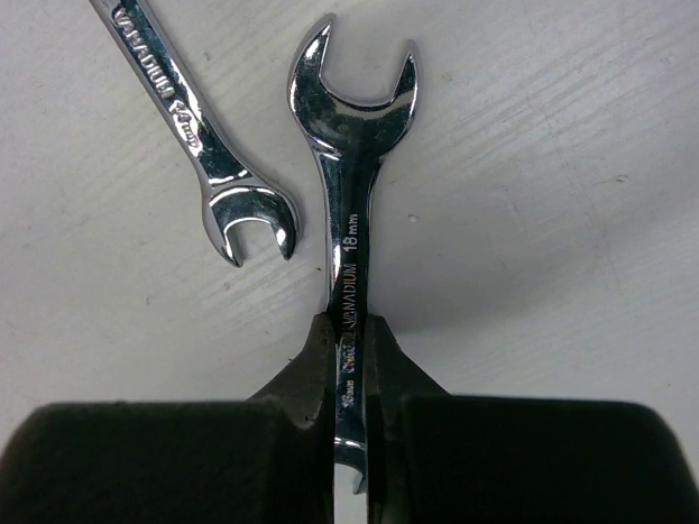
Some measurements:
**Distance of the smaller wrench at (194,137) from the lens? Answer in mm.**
about 122mm

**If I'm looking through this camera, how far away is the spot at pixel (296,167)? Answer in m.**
about 0.125m

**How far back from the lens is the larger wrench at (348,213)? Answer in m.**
about 0.126m

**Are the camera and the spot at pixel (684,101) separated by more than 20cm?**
no

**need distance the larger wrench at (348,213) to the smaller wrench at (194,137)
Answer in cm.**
about 4.7cm

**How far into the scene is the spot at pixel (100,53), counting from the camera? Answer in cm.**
about 11.5cm

